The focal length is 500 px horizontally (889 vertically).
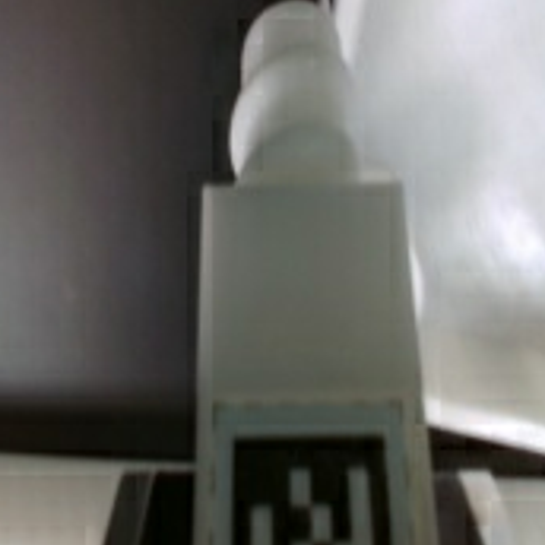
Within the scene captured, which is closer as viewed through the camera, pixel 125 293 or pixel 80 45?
pixel 80 45

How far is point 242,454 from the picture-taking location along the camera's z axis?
0.07 m

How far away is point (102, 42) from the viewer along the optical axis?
16.3cm

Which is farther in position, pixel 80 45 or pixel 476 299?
pixel 476 299

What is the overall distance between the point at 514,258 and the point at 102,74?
0.15m

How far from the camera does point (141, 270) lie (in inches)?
7.53

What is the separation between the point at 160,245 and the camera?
18.8 cm

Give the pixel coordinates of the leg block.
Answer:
(305, 305)

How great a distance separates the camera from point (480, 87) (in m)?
0.17

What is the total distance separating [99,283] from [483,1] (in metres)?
0.15

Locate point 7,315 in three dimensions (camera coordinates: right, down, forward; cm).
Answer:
(-10.4, 0.9, 19.8)

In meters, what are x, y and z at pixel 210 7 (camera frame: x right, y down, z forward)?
(-0.020, -0.048, 0.159)

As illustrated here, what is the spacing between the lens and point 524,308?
19.5 centimetres

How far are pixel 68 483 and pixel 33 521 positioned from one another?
1.5 cm

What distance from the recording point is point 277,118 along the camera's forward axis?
0.08 meters

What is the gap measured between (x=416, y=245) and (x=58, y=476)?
153 millimetres

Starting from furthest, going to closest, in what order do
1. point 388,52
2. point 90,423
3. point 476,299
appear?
point 90,423 > point 476,299 > point 388,52

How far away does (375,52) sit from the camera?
163 millimetres
